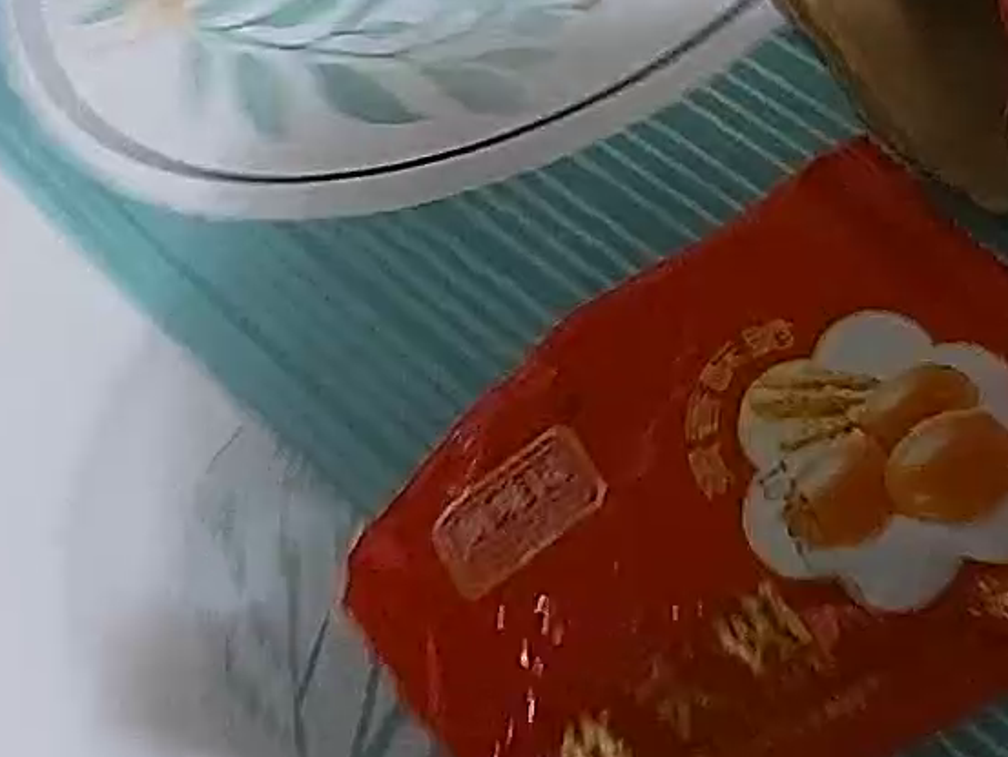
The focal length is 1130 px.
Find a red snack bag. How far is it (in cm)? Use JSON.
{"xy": [788, 502], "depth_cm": 12.9}
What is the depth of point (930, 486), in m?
0.126
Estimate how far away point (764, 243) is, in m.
0.142
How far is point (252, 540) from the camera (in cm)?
15.9
